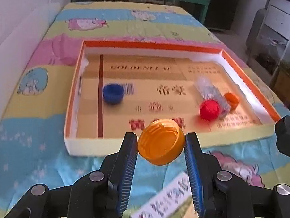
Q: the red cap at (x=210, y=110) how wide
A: 1.3 inches
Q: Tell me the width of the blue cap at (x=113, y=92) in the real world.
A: 1.2 inches
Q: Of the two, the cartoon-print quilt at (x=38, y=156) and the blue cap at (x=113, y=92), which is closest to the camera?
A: the cartoon-print quilt
